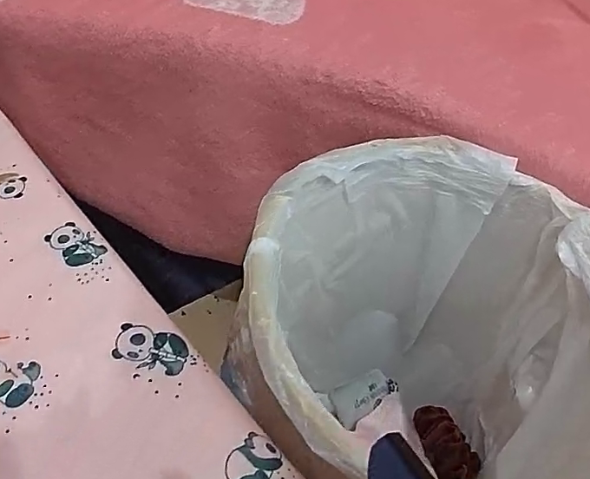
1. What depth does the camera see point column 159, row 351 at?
22.6 centimeters.
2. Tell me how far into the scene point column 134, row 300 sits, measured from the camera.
24.6 centimeters.
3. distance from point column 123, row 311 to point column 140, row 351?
2.5 centimeters.
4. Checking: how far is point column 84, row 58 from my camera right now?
42.2 centimeters.
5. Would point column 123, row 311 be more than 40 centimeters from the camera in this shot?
No.
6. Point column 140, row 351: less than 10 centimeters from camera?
No.
